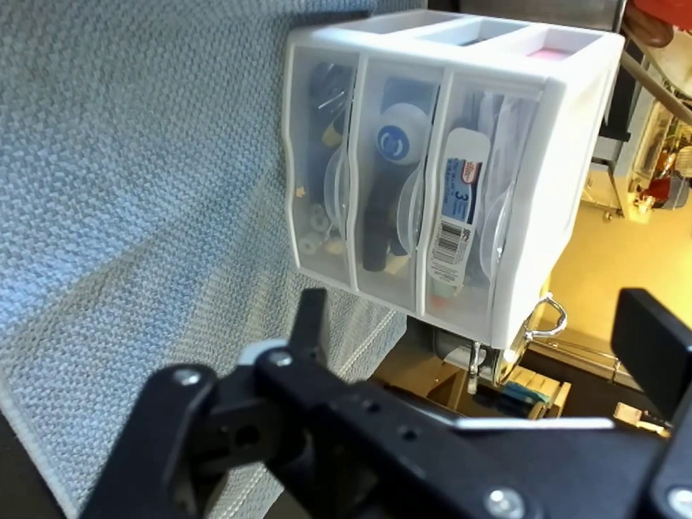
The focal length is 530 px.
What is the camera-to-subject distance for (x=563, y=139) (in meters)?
0.291

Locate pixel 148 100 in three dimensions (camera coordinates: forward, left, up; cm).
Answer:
(25.8, 9.4, 7.6)

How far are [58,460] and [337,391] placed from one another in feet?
0.801

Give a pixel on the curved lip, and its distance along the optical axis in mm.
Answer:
[338,191], 341 mm

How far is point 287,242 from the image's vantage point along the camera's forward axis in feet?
1.292

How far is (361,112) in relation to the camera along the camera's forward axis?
0.316m

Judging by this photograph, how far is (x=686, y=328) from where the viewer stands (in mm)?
126

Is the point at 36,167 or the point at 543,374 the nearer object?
the point at 36,167

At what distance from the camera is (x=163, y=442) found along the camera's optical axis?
0.091m

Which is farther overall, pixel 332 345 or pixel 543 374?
pixel 543 374

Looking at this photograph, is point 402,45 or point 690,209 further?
point 690,209

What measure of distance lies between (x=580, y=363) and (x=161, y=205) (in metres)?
3.756

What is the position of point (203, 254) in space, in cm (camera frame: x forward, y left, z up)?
(31.9, 8.4, 0.3)

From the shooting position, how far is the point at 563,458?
0.086 metres

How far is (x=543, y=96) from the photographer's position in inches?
10.14

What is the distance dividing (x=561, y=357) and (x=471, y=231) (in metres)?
3.660

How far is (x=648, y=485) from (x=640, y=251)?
411.7 cm

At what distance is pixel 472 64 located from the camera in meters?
0.273
